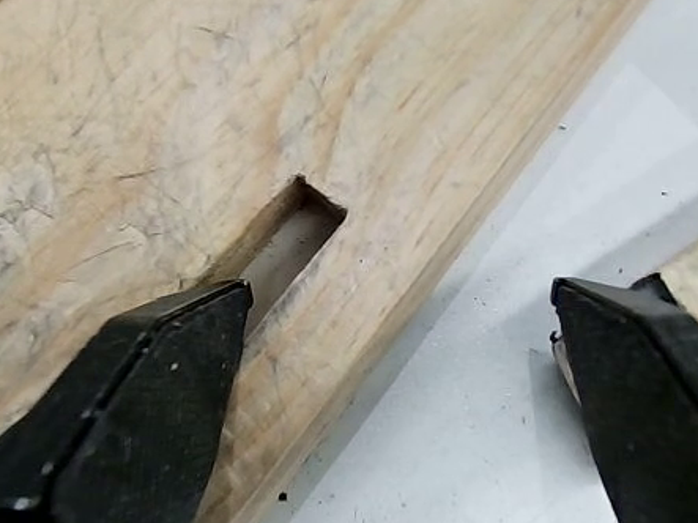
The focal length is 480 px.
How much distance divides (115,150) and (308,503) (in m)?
0.086

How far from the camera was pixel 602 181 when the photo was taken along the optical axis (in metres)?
0.117

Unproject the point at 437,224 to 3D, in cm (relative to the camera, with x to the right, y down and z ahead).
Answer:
(1.8, -0.8, 9.8)

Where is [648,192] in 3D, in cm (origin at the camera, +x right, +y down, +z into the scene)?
(7.7, -1.8, 11.5)

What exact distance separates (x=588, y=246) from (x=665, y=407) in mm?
63

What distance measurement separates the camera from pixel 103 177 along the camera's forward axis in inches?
4.25

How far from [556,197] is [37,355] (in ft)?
0.387

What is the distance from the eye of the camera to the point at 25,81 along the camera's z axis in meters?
0.117

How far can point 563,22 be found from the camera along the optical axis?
10.7cm

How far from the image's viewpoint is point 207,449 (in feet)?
0.278

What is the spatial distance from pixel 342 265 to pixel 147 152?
0.049 metres

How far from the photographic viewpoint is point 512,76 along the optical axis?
105 mm

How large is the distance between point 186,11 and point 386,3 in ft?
0.153

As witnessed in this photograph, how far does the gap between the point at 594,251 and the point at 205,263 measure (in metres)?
0.090

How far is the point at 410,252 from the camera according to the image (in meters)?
0.098

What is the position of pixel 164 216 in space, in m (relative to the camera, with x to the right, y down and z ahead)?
(-0.037, -0.009, 0.104)

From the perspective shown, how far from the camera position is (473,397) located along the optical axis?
0.107 m

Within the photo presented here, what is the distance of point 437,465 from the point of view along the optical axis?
0.104 m
